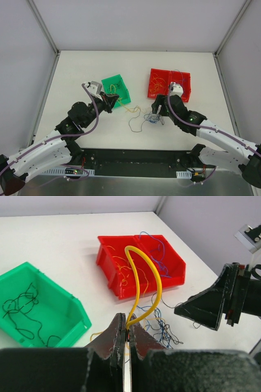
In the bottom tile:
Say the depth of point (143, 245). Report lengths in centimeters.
around 52.6 cm

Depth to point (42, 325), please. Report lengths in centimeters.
around 36.6 cm

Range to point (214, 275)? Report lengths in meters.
around 0.714 m

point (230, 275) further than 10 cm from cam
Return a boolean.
true

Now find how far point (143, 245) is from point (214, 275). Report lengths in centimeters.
around 36.3 cm

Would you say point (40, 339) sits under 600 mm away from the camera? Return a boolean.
true

